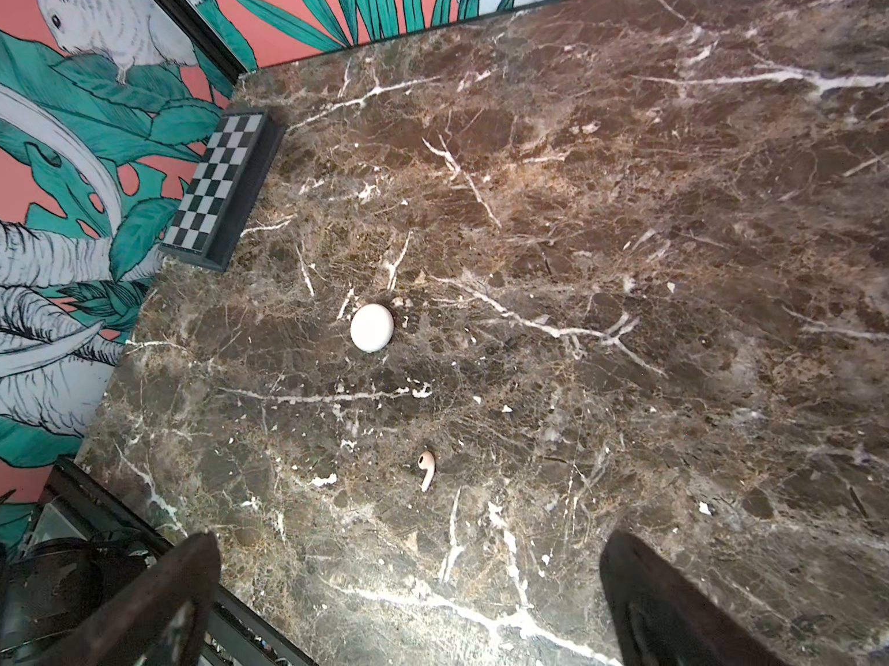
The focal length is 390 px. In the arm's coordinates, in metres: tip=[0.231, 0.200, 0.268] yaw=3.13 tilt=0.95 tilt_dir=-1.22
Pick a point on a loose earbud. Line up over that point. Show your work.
Loose earbud: pixel (429, 466)
Spot straight below the gripper: (547, 521)
Offset right in the image ≈ -0.097 m
Offset up in the image ≈ 0.043 m
Image right, in the arm's axes = (cos(yaw), sin(yaw)) = (cos(3.13), sin(3.13)) = (-1.000, 0.012)
Image up, in the arm's axes = (-sin(yaw), cos(yaw)) = (-0.012, -1.000)
Move = offset right · image right + offset up · image up = -0.097 · (-1.000, 0.012) + 0.043 · (-0.012, -1.000) = (0.096, -0.044) m
Target = tip + move = (0.231, 0.200) + (0.096, -0.044) = (0.327, 0.156) m
Length of the move = √(0.096² + (-0.044)²) = 0.106 m
Lined up before moving (within 0.02 m)? 0.106 ≥ 0.02, so no
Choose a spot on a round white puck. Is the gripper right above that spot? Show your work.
Round white puck: pixel (372, 328)
Spot straight below the gripper: (547, 521)
Offset right in the image ≈ -0.150 m
Offset up in the image ≈ 0.176 m
Image right, in the arm's axes = (cos(yaw), sin(yaw)) = (cos(3.13), sin(3.13)) = (-1.000, 0.012)
Image up, in the arm's axes = (-sin(yaw), cos(yaw)) = (-0.012, -1.000)
Move = offset right · image right + offset up · image up = -0.150 · (-1.000, 0.012) + 0.176 · (-0.012, -1.000) = (0.148, -0.178) m
Target = tip + move = (0.231, 0.200) + (0.148, -0.178) = (0.379, 0.022) m
Length of the move = √(0.148² + (-0.178)²) = 0.231 m
Lined up (within 0.02 m)? 0.231 ≥ 0.02, so no
